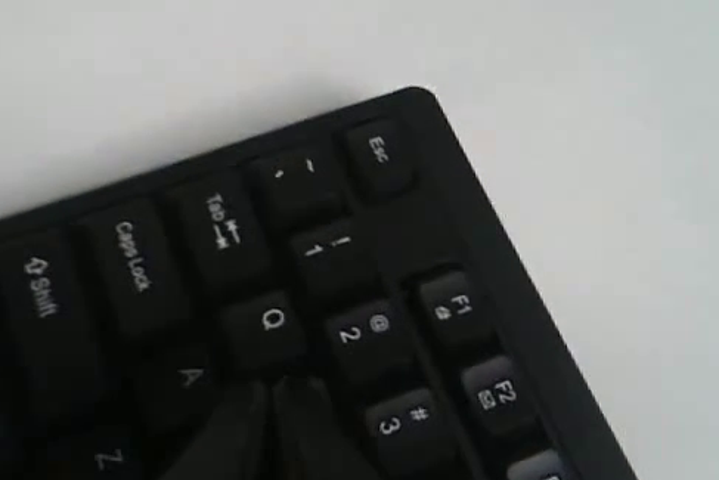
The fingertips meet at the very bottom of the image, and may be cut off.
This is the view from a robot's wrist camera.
remaining fingertip advance to the letter keys at (273, 318) ... 0.031m
the letter keys at (273, 318) L-R distance from jaws ... 0.002m right
vertical error from the gripper's centerline to the letter keys at (273, 318), wrist view ... 0.013m up
